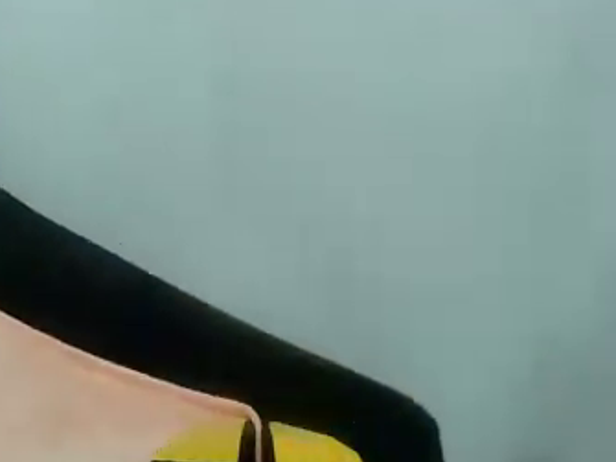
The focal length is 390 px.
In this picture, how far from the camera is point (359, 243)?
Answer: Close to 40.8 cm.
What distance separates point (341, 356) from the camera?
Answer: Roughly 43.3 cm from the viewpoint.
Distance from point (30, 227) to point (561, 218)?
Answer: My estimate is 63.3 cm.
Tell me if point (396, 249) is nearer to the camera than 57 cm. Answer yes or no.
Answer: yes
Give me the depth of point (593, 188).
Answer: Maybe 34.3 cm.
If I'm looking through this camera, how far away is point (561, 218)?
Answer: 35.8 cm.
